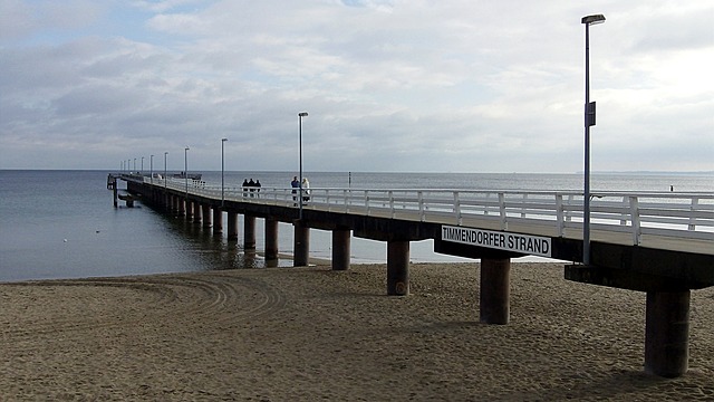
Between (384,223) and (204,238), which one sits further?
(204,238)

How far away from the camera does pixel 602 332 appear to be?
13.8m

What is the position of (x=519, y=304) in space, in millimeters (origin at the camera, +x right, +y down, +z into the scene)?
(3863, 2456, 16953)

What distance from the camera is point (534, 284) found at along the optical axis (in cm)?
2045

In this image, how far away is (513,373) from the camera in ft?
35.7

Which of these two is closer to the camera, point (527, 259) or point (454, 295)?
point (454, 295)

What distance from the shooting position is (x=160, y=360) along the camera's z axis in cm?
1155

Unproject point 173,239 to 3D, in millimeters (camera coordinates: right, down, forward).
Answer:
(-10297, 2160, 39969)

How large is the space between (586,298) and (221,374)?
10.5m

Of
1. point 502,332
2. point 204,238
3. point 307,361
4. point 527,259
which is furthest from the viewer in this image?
point 204,238

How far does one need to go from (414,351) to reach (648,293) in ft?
12.9

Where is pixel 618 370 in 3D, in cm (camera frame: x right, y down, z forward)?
(403, 260, 1097)

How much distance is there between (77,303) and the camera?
17016 mm

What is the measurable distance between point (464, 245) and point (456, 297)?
12.0 feet

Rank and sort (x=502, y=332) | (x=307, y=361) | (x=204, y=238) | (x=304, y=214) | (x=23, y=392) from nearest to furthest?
(x=23, y=392)
(x=307, y=361)
(x=502, y=332)
(x=304, y=214)
(x=204, y=238)

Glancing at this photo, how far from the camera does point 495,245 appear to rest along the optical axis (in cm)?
1316

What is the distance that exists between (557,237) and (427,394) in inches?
142

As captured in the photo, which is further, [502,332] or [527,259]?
[527,259]

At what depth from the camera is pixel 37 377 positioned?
34.3ft

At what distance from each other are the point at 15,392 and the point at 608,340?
9.91m

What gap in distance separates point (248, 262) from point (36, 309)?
13611 mm

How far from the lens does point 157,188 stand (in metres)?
69.5

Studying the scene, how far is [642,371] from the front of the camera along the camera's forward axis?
10812 millimetres
